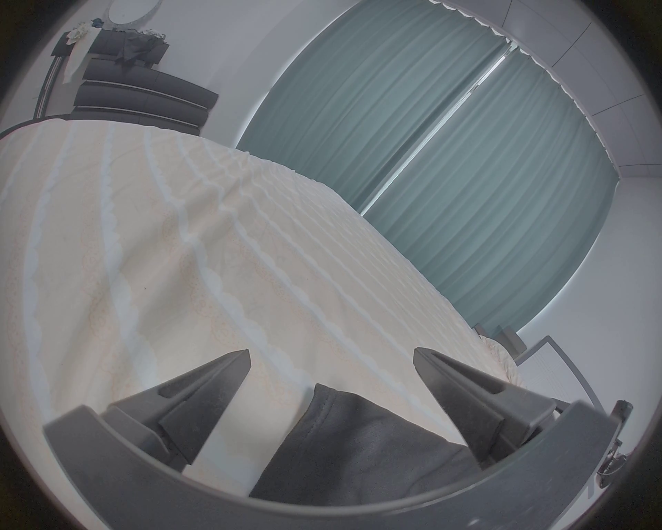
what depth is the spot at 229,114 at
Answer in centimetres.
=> Around 128.9 cm.
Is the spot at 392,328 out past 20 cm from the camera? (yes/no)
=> Yes
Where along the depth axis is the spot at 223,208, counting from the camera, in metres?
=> Estimated at 0.211 m.
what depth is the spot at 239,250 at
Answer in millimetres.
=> About 184 mm from the camera.
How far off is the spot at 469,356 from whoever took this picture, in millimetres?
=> Around 478 mm.
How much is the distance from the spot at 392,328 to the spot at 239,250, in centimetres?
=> Looks like 25.8 cm.
